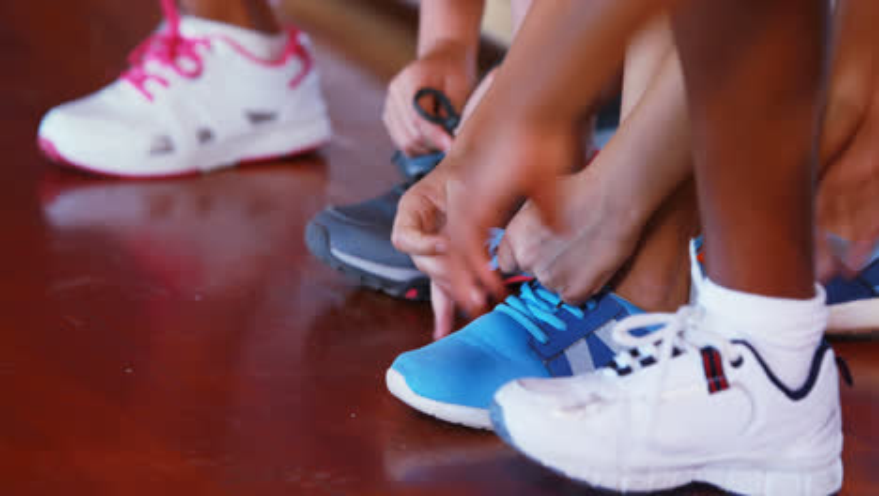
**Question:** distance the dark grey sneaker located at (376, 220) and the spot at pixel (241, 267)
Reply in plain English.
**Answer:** Straight line: 0.113 m.

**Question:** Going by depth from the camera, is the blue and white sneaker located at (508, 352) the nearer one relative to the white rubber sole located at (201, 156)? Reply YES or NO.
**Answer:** YES

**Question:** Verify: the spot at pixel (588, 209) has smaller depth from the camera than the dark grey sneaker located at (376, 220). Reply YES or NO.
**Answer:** YES

